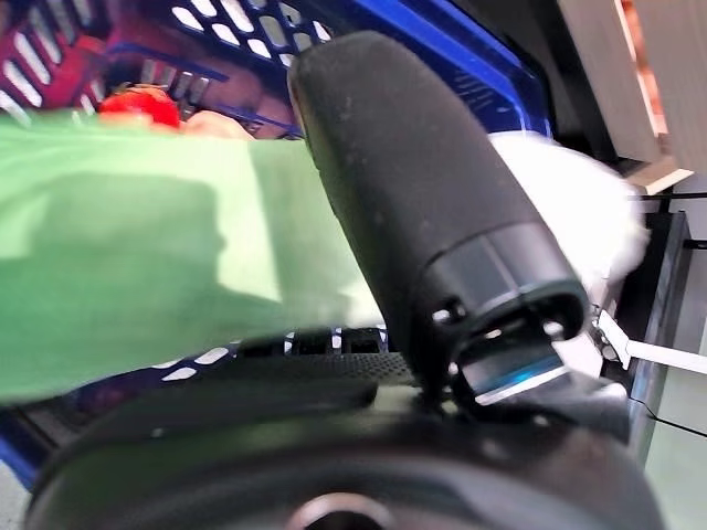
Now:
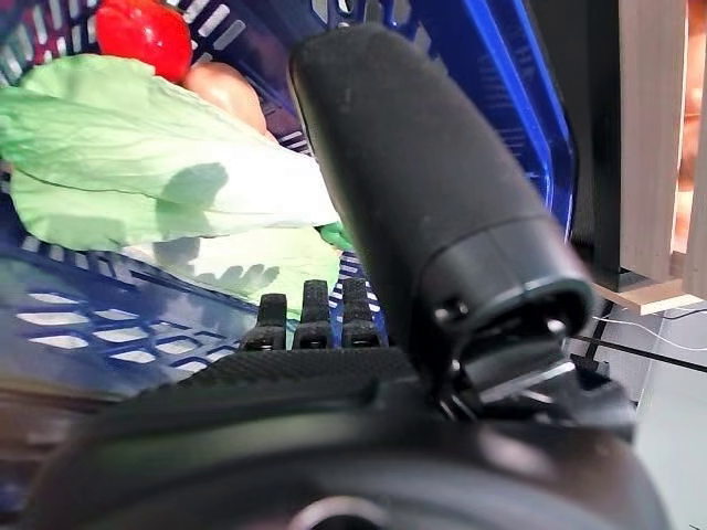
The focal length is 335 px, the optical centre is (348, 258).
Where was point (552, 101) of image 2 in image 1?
[490, 39]
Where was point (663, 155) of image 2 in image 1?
[617, 49]
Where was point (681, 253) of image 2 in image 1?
[665, 134]
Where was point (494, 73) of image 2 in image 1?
[423, 42]
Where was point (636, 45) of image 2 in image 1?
out of view
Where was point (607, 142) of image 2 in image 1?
[564, 48]
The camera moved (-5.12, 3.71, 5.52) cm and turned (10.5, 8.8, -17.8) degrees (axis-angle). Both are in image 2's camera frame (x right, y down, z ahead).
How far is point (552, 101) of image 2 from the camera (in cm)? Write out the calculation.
Same point in image 1: (490, 39)
Lens distortion: small
With the camera's turn undone = (490, 39) rotated by (-10.5, -8.8, 17.8) degrees = (467, 165)
Disparity in x = 467 - 552 = -85 px
Pixels from centre = 467 - 348 = 119 px
Depth = (focal length × move right - pixels from centre × move ahead) / disparity = (335 × (-5.12) - 119 × 5.52) / (-85) = (-1715.2 - 656.88) / (-85) = -2372.08 / (-85) = 27.9 cm
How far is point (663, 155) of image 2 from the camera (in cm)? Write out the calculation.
Same point in image 1: (617, 49)
Lens distortion: small
With the camera's turn undone = (617, 49) rotated by (-10.5, -8.8, 17.8) degrees = (560, 209)
Disparity in x = 560 - 663 = -103 px
Pixels from centre = 560 - 348 = 212 px
Depth = (focal length × move right - pixels from centre × move ahead) / disparity = (335 × (-5.12) - 212 × 5.52) / (-103) = (-1715.2 - 1170.24) / (-103) = -2885.44 / (-103) = 28.0 cm
